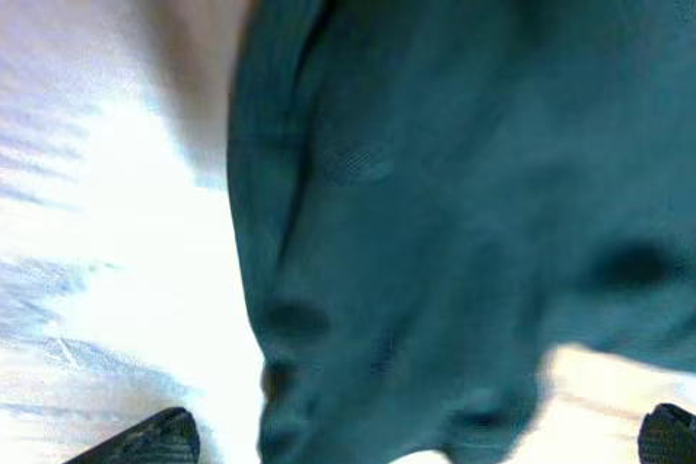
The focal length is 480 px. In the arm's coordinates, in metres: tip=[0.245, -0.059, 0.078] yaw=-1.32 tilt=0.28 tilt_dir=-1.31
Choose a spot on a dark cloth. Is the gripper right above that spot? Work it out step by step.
Dark cloth: at (539, 174)
Going straight down, the gripper lands at: (351, 253)
Error right in the image: about 0.070 m
Error up in the image: about 0.025 m
Image right, in the arm's axes = (cos(yaw), sin(yaw)) = (cos(-1.32), sin(-1.32)) = (0.248, -0.969)
Image up, in the arm's axes = (-sin(yaw), cos(yaw)) = (0.969, 0.248)
Move = error right * image right + error up * image up = 0.070 * (0.248, -0.969) + 0.025 * (0.969, 0.248) = (0.042, -0.062) m
New position = tip + move = (0.245, -0.059) + (0.042, -0.062) = (0.287, -0.121) m
Distance to move = sqrt(0.042^2 + (-0.062)^2) = 0.075 m
Lined up (within 0.02 m)? 0.075 >= 0.02, so no
